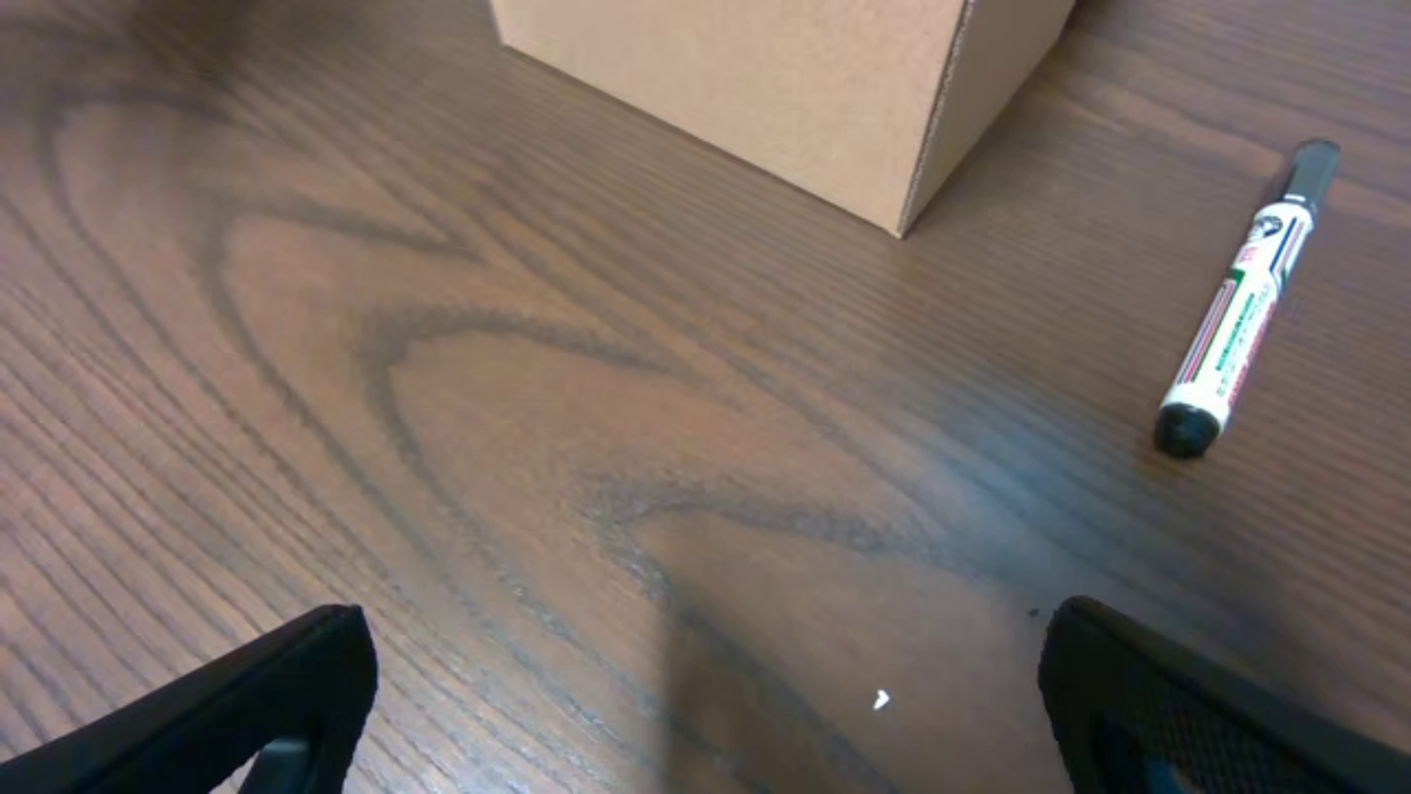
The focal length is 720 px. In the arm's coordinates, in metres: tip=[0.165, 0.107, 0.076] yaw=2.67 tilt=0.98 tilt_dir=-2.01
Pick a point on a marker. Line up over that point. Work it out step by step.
Marker: at (1198, 404)
Spot straight below the gripper: (714, 732)
Error right in the picture ~ 0.130 m
Error up in the picture ~ 0.079 m
Picture right, in the arm's axes = (cos(yaw), sin(yaw)) = (cos(2.67), sin(2.67)) = (-0.891, 0.454)
Picture up, in the arm's axes = (-sin(yaw), cos(yaw)) = (-0.454, -0.891)
Move = error right * picture right + error up * picture up = 0.130 * (-0.891, 0.454) + 0.079 * (-0.454, -0.891) = (-0.152, -0.011) m
Target = tip + move = (0.165, 0.107) + (-0.152, -0.011) = (0.013, 0.096) m
Length of the move = sqrt((-0.152)**2 + (-0.011)**2) = 0.152 m
Lined up before moving (within 0.02 m)? 0.152 >= 0.02, so no
